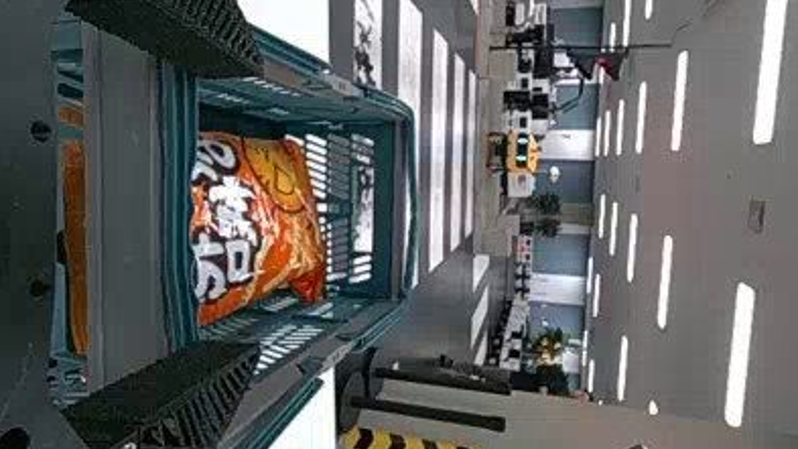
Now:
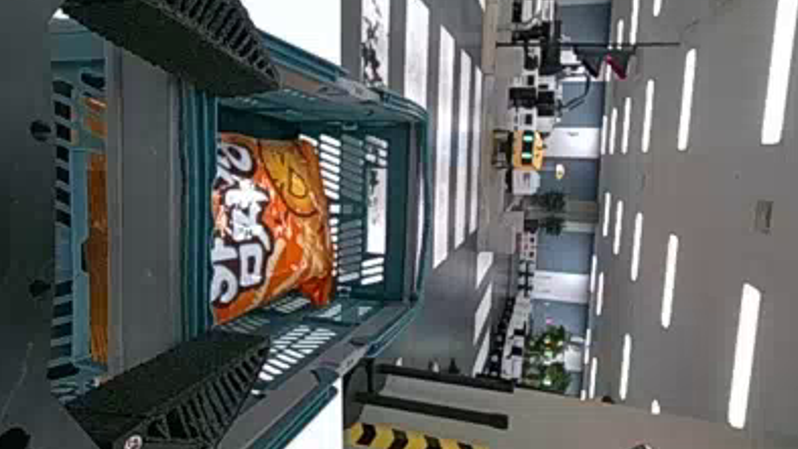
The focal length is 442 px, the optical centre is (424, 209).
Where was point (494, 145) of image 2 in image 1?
[489, 148]
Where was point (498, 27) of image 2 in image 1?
[491, 31]
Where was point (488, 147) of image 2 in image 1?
[483, 150]
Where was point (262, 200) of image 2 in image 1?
moved
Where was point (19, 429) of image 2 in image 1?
on the gripper
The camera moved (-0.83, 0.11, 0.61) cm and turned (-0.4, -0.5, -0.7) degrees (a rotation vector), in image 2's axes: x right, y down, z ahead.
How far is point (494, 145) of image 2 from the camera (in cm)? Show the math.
Match in image 1: (489, 148)
Lens distortion: small
Corrected for the turn = (489, 148) rotated by (0.4, 0.5, 0.7) degrees = (494, 146)
Shift in y = 146 - 145 = 1 px, too small to triangulate
Depth by eye ≈ 729.8 cm
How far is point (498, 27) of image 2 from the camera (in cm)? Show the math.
Match in image 1: (491, 31)
Lens distortion: small
Corrected for the turn = (491, 31) rotated by (0.4, 0.5, 0.7) degrees = (497, 28)
Shift in x = 497 - 498 = -1 px, too small to triangulate
Depth by eye ≈ 676.5 cm
